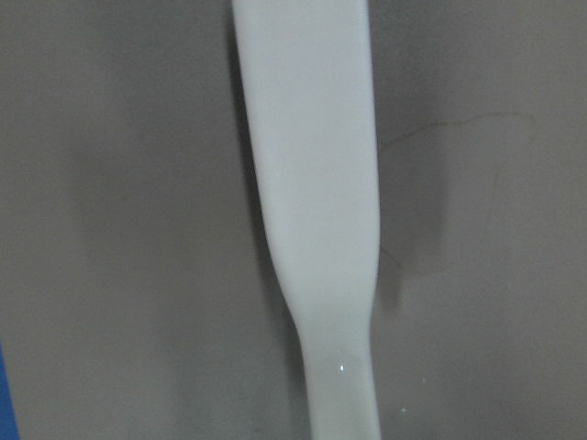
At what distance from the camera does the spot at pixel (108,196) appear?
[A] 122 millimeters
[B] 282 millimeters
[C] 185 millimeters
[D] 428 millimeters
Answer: [C]
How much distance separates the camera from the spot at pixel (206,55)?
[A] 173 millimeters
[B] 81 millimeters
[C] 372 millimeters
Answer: [A]
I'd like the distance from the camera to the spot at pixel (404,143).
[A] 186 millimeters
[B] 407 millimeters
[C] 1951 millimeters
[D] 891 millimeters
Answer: [A]
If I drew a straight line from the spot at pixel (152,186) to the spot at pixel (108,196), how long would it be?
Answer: 20 millimeters
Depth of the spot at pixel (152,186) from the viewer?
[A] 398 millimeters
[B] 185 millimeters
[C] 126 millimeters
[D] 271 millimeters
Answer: [B]
